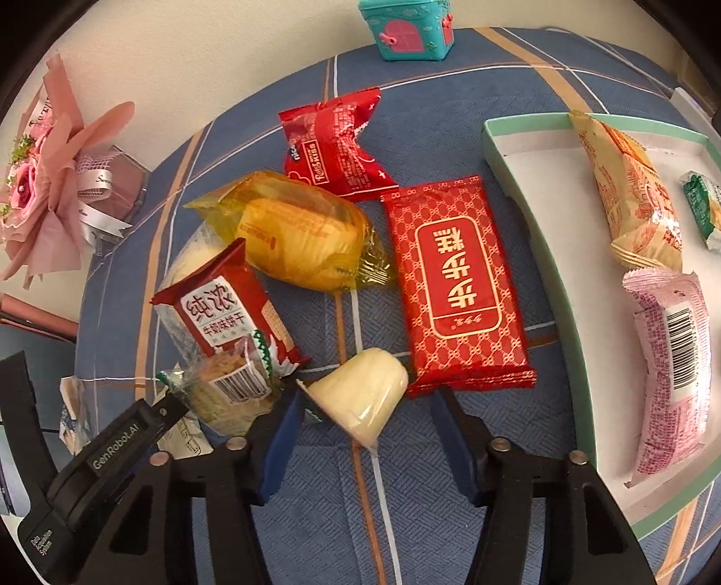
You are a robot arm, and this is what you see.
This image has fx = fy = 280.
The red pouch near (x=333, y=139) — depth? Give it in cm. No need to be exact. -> 13 centimeters or so.
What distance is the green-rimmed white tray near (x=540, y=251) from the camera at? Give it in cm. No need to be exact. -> Estimated at 10 centimeters.
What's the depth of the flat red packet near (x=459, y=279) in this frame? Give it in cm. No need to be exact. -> 12 centimeters or so.
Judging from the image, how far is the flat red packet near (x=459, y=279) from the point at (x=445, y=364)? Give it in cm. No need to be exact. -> I get 4 centimeters.
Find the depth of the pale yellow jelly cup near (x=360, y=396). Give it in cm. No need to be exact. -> 10 centimeters or so.
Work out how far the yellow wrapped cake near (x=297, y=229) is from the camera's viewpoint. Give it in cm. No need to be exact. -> Approximately 11 centimeters.
